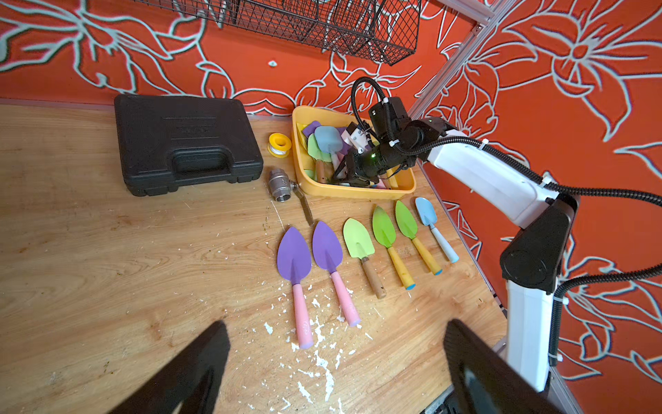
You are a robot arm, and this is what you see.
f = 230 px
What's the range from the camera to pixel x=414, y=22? ~24.0 in
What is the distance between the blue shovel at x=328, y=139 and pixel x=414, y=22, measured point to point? ~14.2 in
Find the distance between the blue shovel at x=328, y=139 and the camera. ~25.9 in
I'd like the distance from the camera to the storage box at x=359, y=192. ~22.6 in
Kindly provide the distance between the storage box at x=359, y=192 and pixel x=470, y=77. ~21.5 in
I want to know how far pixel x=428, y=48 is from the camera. ~27.8 in
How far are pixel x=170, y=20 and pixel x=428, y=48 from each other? ~26.0 in
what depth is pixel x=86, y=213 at ~14.9 in
